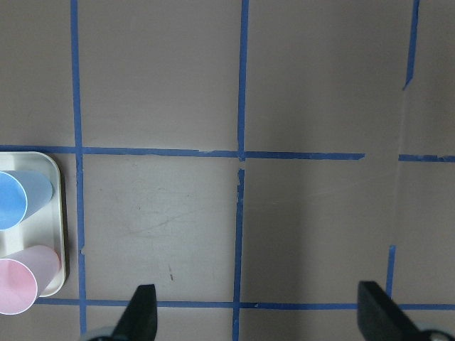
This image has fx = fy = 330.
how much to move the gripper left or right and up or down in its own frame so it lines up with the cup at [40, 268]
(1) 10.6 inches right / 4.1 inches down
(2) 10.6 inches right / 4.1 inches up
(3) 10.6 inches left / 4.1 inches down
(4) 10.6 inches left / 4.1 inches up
3
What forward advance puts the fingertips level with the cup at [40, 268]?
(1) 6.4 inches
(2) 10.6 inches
2
